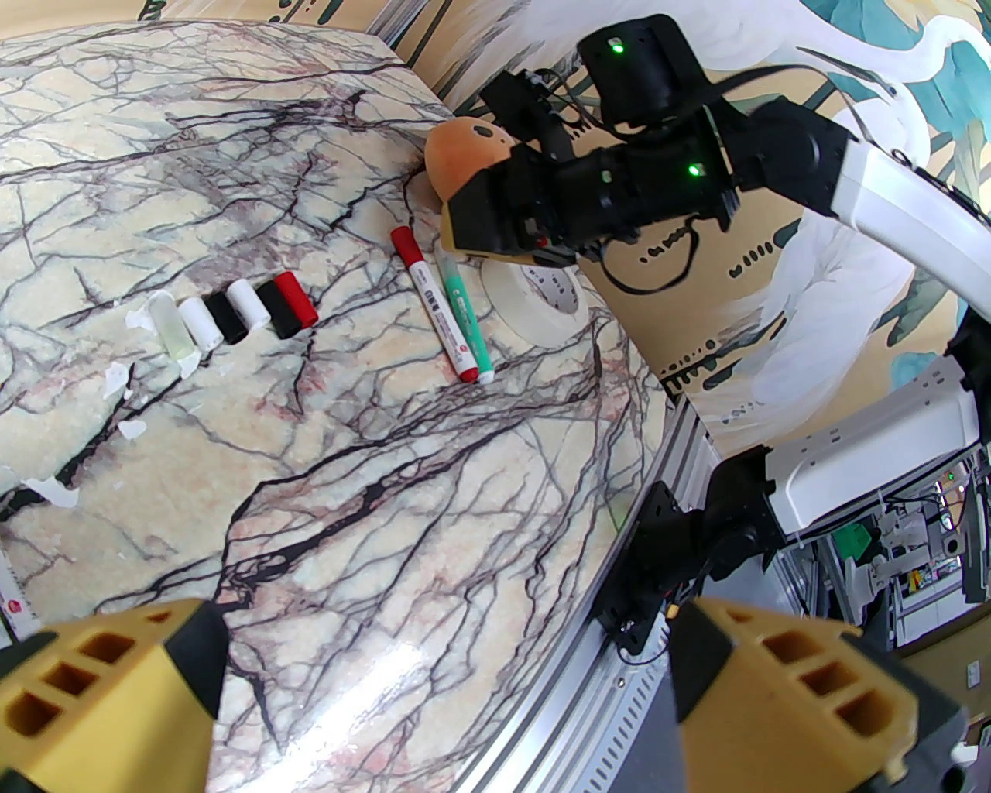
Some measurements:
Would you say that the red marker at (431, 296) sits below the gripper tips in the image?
no
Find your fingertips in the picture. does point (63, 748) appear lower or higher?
lower
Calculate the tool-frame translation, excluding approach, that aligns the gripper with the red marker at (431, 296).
4 millimetres right / 43 millimetres down
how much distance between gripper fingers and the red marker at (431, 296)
approx. 334 millimetres
